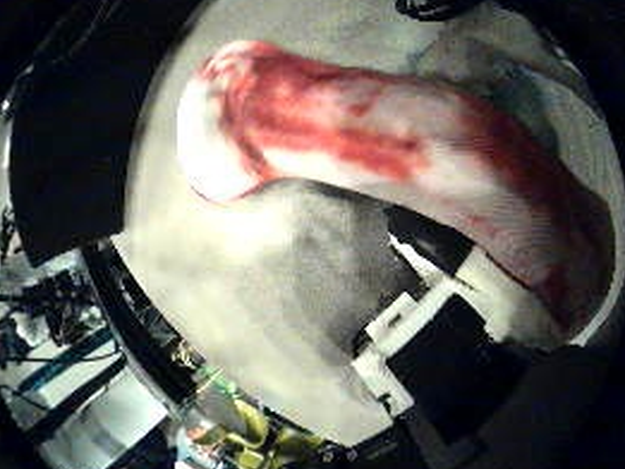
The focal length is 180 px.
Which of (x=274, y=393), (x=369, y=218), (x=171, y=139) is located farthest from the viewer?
(x=274, y=393)

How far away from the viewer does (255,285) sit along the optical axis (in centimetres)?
9.9

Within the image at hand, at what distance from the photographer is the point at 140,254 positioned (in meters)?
0.151

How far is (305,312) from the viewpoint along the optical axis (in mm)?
92

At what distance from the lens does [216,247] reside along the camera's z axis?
0.102m

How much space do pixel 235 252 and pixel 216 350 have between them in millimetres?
120

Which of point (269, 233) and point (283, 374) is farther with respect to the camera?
point (283, 374)

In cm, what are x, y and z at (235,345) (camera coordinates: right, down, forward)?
(-6.2, 9.1, 12.3)

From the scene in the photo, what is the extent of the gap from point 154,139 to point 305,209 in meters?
0.139

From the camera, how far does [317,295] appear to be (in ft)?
0.286

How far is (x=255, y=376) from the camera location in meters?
0.129

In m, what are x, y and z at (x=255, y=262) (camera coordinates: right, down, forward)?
(-0.032, 0.015, 0.095)

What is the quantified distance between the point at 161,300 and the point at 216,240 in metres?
0.147

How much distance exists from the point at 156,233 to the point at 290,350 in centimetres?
14.8

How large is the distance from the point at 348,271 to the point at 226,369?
17.5 centimetres

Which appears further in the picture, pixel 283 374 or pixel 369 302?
pixel 283 374

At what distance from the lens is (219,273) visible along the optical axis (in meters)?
0.107

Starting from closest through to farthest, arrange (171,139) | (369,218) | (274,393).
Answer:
(369,218) → (171,139) → (274,393)

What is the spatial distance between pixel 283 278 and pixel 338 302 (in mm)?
31

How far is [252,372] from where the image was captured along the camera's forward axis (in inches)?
5.00

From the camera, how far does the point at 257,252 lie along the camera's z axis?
0.093 m

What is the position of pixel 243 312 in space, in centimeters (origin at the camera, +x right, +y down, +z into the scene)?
(-4.6, 5.2, 10.8)

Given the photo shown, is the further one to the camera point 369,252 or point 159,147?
point 159,147
